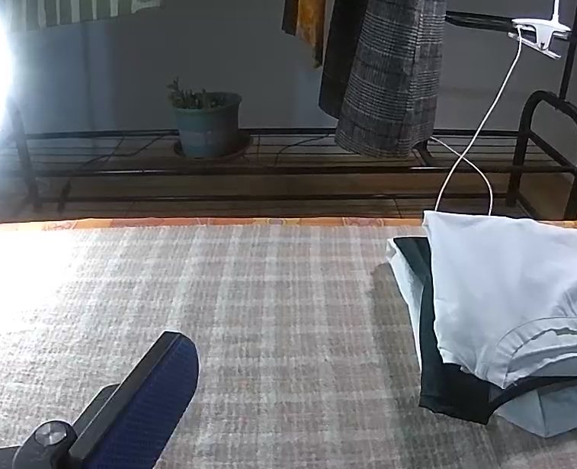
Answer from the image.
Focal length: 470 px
measured depth of the spot at pixel x=181, y=431	32.9 cm
depth reading for the checked cloth-covered table at x=248, y=303	44.2 cm
sensor-to-spot at pixel x=9, y=18 distance	84.6 cm
the potted plant at x=206, y=124 distance to camera	96.4 cm
